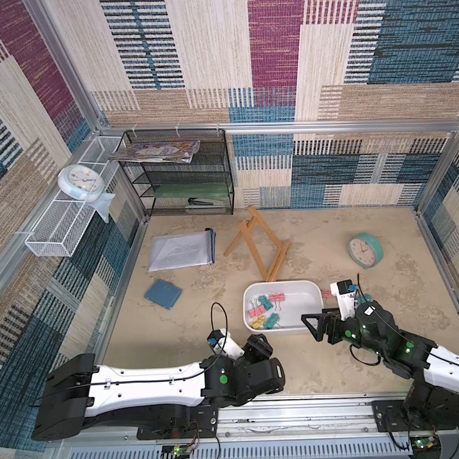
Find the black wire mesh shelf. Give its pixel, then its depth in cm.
(194, 186), 115.0 cm
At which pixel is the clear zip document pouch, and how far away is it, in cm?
(197, 248), 108.9 cm
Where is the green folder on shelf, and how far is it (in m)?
(210, 191), 1.025 m
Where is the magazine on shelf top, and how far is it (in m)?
(151, 151), 0.891 m
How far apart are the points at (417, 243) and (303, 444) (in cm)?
80.1
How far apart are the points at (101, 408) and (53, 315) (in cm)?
45.3
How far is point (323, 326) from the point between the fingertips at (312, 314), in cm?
10.1
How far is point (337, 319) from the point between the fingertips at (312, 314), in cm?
11.2
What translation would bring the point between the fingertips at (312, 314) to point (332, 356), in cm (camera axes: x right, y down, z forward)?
7.1, 14.4, 8.1
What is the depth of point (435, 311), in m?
0.940
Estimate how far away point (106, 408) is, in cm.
43.2
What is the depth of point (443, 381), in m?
0.532
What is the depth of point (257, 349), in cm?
68.0
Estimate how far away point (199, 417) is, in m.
0.751
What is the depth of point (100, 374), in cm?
45.2
